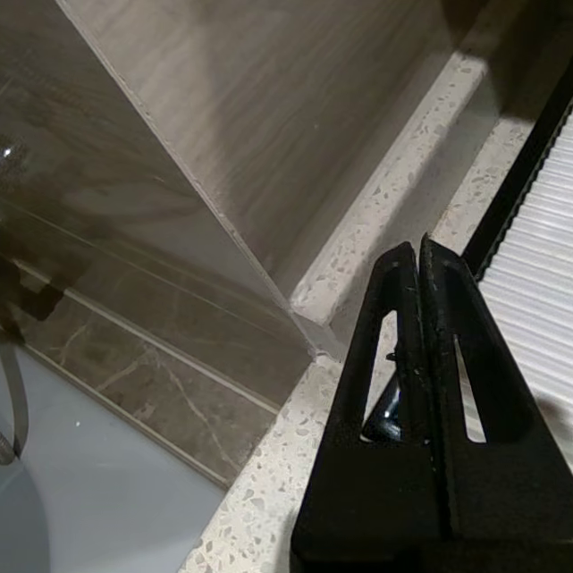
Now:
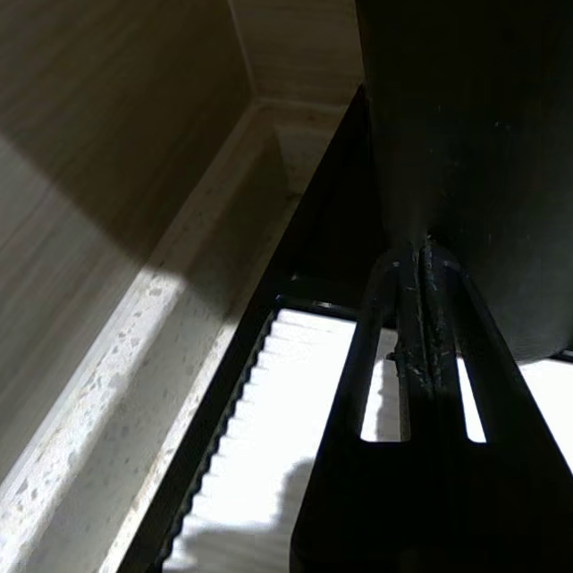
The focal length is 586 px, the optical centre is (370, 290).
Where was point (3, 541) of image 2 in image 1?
[367, 222]
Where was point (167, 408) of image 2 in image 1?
[459, 171]
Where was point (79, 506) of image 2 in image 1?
[408, 215]
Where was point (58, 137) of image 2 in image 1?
out of view
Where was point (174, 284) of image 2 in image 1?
[480, 66]
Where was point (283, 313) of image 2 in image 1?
out of view
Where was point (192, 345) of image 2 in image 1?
[480, 125]
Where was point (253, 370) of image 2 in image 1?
out of view
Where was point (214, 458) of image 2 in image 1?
[546, 159]
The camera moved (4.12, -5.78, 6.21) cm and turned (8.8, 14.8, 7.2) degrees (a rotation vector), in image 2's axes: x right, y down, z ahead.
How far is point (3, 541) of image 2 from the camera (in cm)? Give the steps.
Same point in image 1: (367, 222)
Lens distortion: small
Corrected for the turn = (367, 222) rotated by (-8.8, -14.8, -7.2) degrees = (209, 322)
Parallax in y = 322 - 541 = -219 px
Pixels from centre = 322 - 290 = 32 px
Depth = (focal length × move down - pixels from centre × move ahead) / parallax = (586 × (-5.78) - 32 × 6.21) / (-219) = (-3387.08 - 198.72) / (-219) = -3585.8 / (-219) = 16.4 cm
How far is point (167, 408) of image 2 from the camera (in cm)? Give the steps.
Same point in image 1: (459, 171)
Lens distortion: small
Corrected for the turn = (459, 171) rotated by (-8.8, -14.8, -7.2) degrees = (297, 263)
Parallax in y = 263 - 408 = -145 px
Pixels from centre = 263 - 290 = -27 px
Depth = (focal length × move down - pixels from centre × move ahead) / parallax = (586 × (-5.78) - (-27) × 6.21) / (-145) = (-3387.08 - (-167.67)) / (-145) = -3219.41 / (-145) = 22.2 cm
